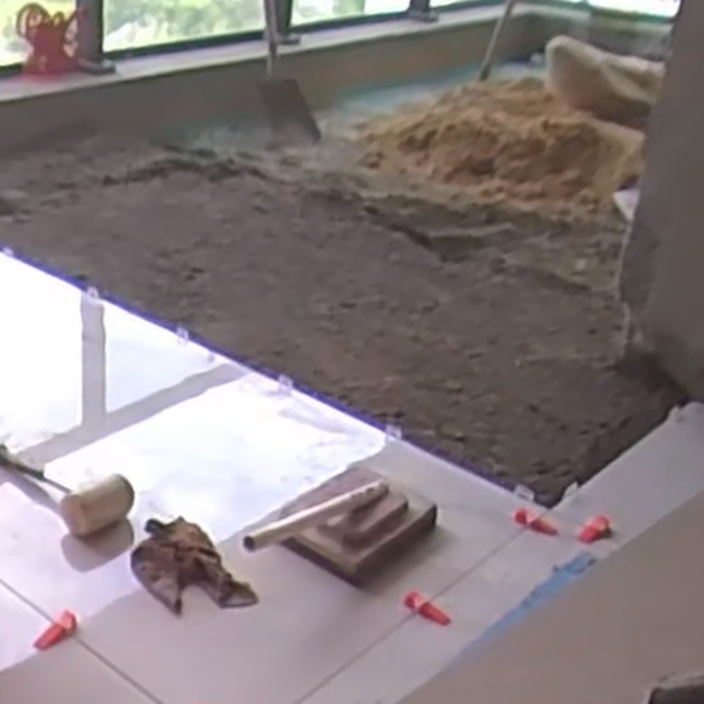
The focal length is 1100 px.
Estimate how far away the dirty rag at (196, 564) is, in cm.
150.4
